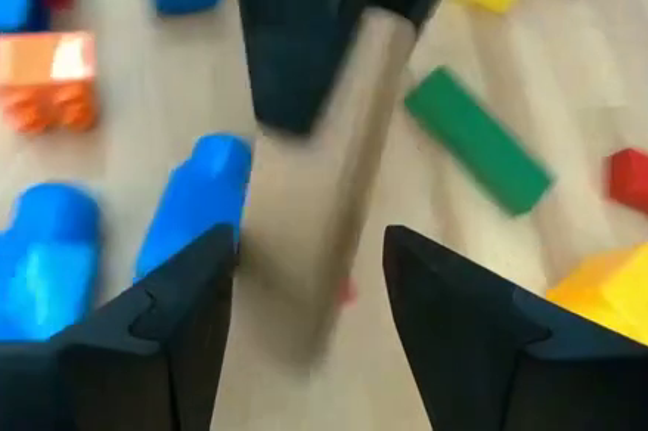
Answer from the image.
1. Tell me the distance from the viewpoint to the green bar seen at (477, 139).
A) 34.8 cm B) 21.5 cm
B) 21.5 cm
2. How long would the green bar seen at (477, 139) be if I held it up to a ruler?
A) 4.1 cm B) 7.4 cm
B) 7.4 cm
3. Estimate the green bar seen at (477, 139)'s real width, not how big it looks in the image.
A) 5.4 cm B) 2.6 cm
B) 2.6 cm
